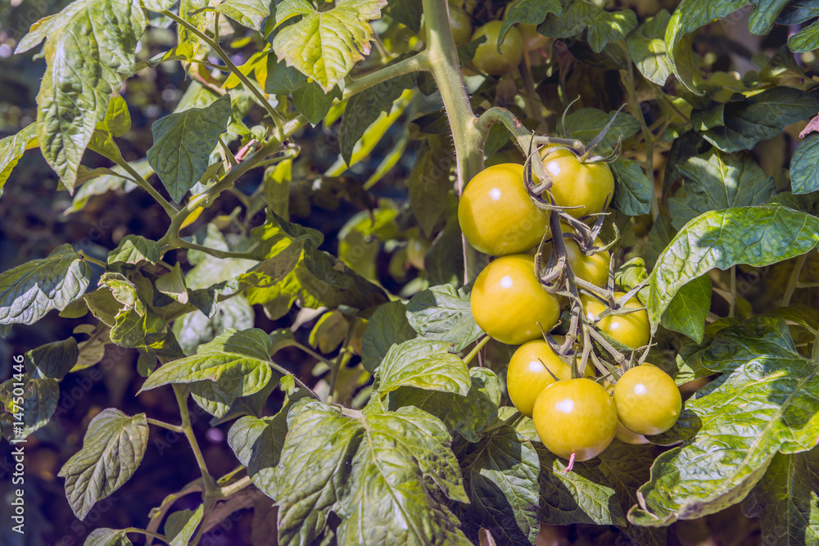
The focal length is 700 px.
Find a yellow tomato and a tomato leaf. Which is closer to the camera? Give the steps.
Yellow tomato: at (513, 301), depth ≈ 39.4 cm
Tomato leaf: at (223, 364), depth ≈ 44.0 cm
Compare the depths: 39.4 < 44.0
Closer: yellow tomato
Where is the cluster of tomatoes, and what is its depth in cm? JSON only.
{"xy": [539, 311], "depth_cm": 39.9}
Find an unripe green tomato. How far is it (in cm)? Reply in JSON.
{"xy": [500, 212], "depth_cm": 39.3}
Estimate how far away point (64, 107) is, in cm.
36.4
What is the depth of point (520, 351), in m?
0.410
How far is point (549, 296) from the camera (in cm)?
40.1
